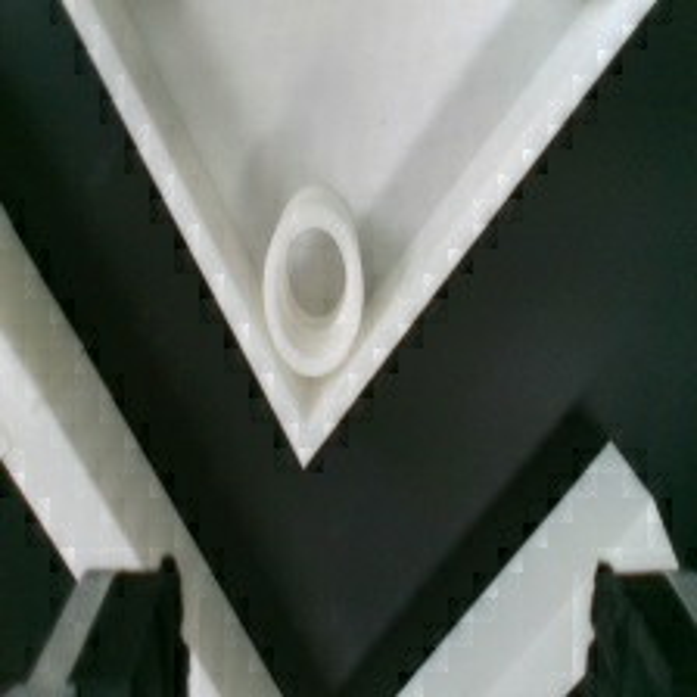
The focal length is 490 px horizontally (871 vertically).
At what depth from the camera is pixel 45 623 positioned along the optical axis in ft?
0.682

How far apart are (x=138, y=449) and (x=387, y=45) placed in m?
0.126

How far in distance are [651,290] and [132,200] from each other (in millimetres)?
198

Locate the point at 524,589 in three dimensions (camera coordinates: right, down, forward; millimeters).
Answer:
(67, 55, 195)

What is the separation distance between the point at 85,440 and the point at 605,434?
19.8 centimetres

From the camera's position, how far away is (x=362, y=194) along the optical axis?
0.591 ft

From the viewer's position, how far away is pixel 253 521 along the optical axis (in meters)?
0.200

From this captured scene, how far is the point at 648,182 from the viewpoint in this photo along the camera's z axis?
0.617ft

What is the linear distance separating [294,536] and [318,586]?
1.7 cm

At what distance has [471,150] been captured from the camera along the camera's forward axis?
178mm

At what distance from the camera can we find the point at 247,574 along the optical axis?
0.204m

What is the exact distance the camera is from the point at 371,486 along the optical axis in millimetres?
200

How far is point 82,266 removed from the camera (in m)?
0.180

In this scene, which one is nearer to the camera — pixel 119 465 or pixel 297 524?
pixel 119 465

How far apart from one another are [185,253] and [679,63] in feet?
0.615

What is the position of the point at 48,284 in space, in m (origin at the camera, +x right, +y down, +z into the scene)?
(-0.112, -0.012, 0.180)

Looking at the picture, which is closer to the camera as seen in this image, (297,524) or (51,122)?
(51,122)

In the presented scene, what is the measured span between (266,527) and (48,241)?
10.0cm

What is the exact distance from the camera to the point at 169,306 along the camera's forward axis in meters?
0.184

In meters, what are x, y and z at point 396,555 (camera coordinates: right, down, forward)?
(0.018, 0.050, 0.206)
